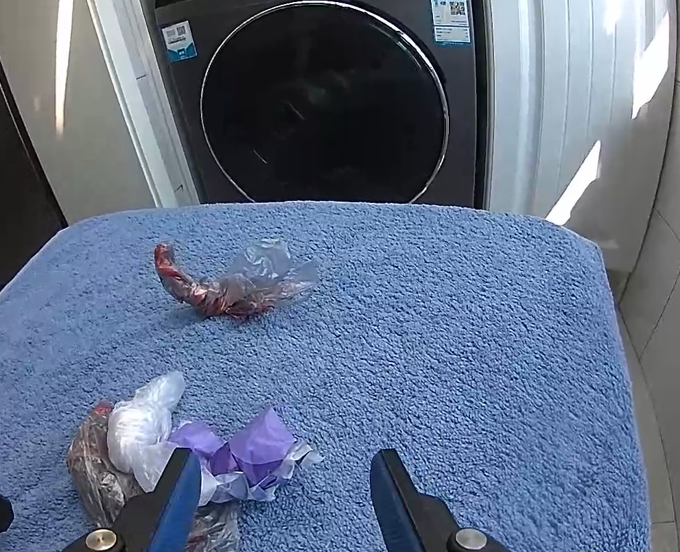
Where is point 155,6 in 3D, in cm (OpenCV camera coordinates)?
(-33.9, -57.0, 67.1)

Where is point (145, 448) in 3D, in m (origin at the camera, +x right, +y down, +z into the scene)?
(-0.089, 0.077, 0.167)

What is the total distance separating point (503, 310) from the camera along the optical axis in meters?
0.267

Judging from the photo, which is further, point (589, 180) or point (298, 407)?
point (589, 180)

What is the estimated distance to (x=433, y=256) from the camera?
319 mm

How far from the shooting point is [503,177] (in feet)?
2.668

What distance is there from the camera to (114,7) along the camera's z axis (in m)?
0.653

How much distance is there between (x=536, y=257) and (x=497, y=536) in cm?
22.2

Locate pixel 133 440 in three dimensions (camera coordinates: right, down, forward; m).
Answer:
(-0.096, 0.075, 0.170)

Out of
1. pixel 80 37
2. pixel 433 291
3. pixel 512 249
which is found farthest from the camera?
pixel 80 37

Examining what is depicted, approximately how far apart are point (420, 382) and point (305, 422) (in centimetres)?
6.8

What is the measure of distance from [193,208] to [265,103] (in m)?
0.414

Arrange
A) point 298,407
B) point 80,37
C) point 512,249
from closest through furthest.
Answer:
point 298,407 → point 512,249 → point 80,37

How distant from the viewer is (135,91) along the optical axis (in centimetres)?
76.6

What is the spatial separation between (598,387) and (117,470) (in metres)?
0.265

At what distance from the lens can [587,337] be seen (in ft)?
0.790

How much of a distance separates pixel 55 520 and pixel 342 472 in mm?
166

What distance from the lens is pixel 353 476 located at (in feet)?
0.611

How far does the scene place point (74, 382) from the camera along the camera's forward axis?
0.818 feet

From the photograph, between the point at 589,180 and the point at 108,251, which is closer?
the point at 108,251

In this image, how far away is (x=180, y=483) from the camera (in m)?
0.090

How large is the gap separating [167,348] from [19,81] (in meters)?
0.914

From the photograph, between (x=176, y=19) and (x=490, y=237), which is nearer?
(x=490, y=237)
